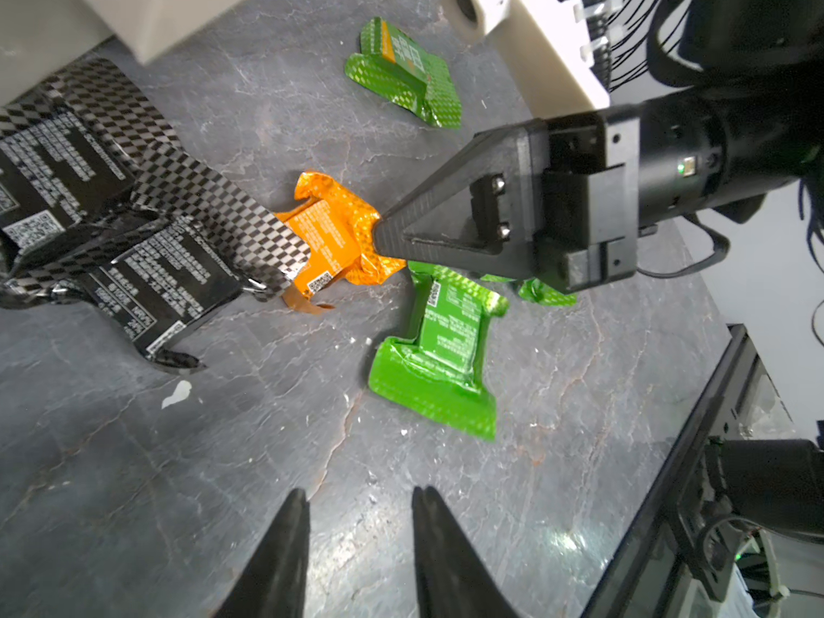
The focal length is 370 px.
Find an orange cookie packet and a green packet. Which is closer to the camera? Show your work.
Orange cookie packet: pixel (333, 220), depth: about 17.5 cm
Green packet: pixel (394, 69), depth: about 24.2 cm
Compare the depths: 17.5 < 24.2
Closer to the camera: orange cookie packet
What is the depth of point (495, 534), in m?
0.192
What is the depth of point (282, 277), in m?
0.152
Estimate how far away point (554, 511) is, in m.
0.219
